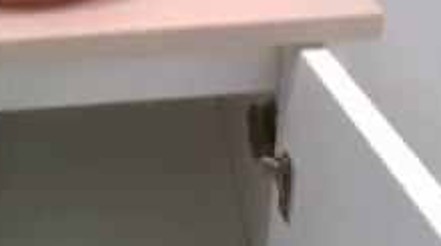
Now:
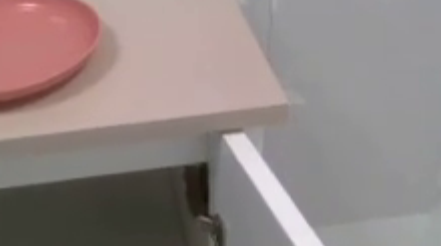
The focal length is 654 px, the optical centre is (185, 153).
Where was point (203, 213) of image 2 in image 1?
[267, 153]
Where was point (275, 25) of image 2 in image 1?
out of view
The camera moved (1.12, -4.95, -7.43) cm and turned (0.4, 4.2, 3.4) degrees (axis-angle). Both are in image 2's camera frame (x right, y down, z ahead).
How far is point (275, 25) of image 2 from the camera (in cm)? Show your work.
In image 1: out of view, so can't triangulate
Depth by eye: about 112.5 cm
